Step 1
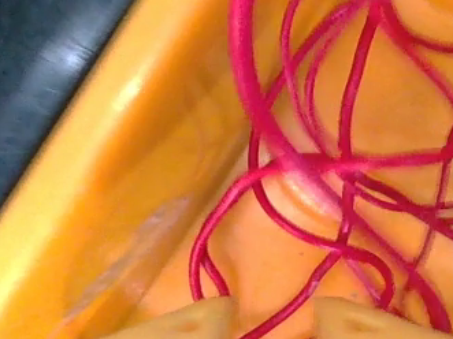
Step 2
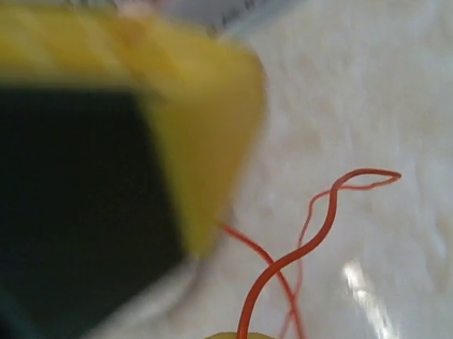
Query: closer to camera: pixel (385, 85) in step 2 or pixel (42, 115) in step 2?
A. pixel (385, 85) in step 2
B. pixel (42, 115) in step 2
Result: B. pixel (42, 115) in step 2
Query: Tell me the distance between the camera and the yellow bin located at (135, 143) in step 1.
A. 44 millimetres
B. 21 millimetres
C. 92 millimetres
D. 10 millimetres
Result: C. 92 millimetres
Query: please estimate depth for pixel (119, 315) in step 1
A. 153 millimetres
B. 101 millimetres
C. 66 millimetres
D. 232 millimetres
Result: A. 153 millimetres
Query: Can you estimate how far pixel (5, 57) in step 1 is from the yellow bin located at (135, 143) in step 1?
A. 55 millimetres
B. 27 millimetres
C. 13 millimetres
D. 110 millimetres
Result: D. 110 millimetres
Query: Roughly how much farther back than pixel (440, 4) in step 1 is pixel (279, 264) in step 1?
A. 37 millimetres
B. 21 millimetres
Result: B. 21 millimetres
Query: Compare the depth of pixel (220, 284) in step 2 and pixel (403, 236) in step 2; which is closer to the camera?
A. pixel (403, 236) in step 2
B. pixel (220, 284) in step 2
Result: A. pixel (403, 236) in step 2
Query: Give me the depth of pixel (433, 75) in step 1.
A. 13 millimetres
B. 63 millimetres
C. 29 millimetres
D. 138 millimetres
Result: D. 138 millimetres
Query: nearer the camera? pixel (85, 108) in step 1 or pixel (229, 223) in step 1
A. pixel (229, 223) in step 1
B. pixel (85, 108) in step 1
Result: B. pixel (85, 108) in step 1
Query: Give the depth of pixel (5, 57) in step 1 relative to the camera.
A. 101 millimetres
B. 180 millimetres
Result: B. 180 millimetres
